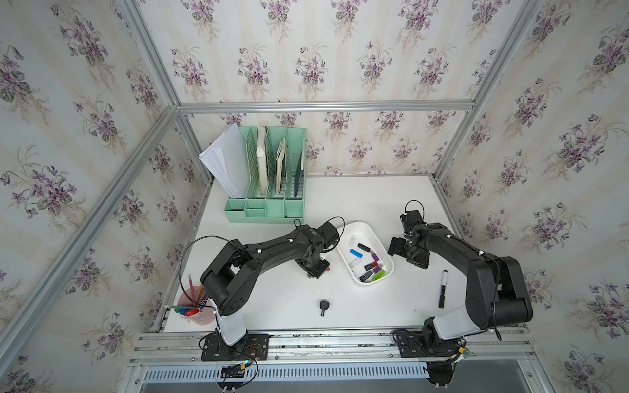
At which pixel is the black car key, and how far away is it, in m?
(324, 305), 0.795 m
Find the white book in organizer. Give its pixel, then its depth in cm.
(261, 152), 94.1 cm
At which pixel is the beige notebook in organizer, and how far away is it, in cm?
(280, 171), 104.3 cm
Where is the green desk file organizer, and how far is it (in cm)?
(276, 155), 100.8 cm
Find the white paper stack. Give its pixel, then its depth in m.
(226, 158), 0.965 m
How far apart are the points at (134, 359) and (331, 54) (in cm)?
118.9
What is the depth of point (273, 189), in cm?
115.2
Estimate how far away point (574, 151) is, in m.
0.636
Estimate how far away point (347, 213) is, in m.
1.093
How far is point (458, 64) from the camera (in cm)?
87.9
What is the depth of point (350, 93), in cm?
95.8
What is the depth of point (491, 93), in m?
0.915
